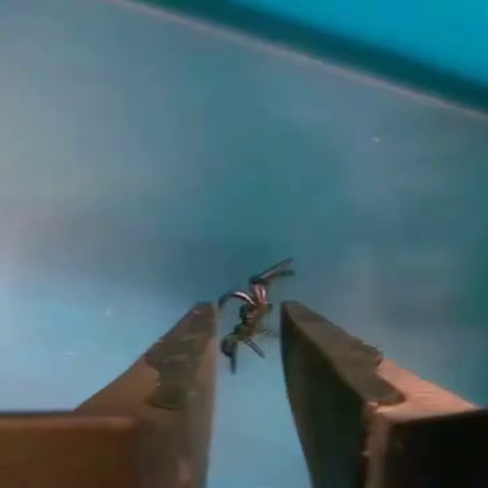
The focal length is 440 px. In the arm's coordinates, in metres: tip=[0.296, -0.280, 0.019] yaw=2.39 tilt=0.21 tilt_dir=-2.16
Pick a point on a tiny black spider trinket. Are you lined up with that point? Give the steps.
Tiny black spider trinket: at (247, 311)
Spot straight below the gripper: (249, 291)
Error right in the image ≈ -0.001 m
Error up in the image ≈ -0.006 m
Image right, in the arm's axes = (cos(yaw), sin(yaw)) = (cos(2.39), sin(2.39)) = (-0.731, 0.683)
Image up, in the arm's axes = (-sin(yaw), cos(yaw)) = (-0.683, -0.731)
Move = error right * image right + error up * image up = -0.001 * (-0.731, 0.683) + (-0.006) * (-0.683, -0.731) = (0.005, 0.004) m
Goal = tip + move = (0.296, -0.280) + (0.005, 0.004) = (0.301, -0.276) m
Length of the move = sqrt(0.005^2 + 0.004^2) = 0.006 m
Lined up (within 0.02 m)? 0.006 < 0.02, so yes
